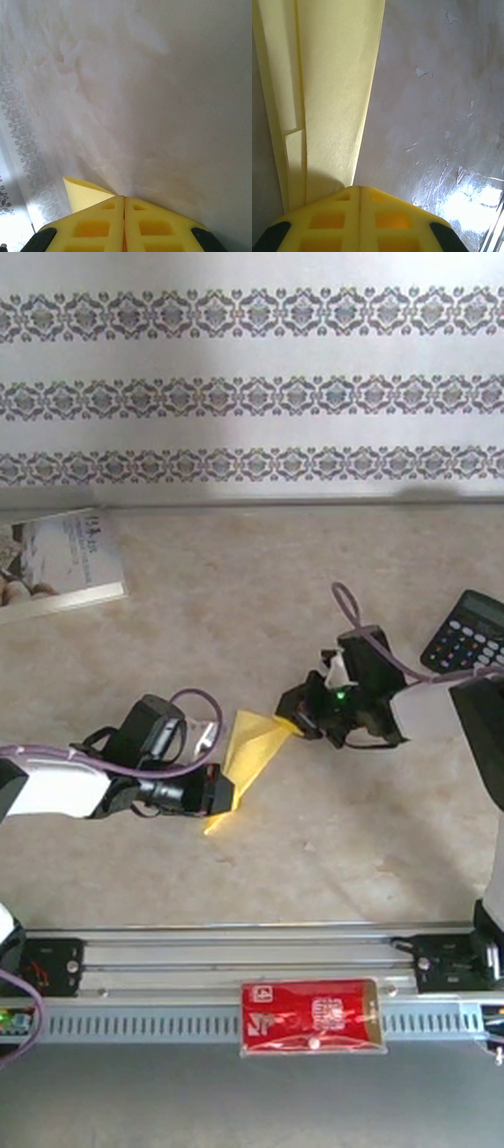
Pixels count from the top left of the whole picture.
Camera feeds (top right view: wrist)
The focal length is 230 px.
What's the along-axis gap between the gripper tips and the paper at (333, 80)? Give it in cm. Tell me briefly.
Looks like 0.8 cm.
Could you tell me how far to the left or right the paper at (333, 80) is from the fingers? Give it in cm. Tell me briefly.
Should be 0.9 cm to the left.
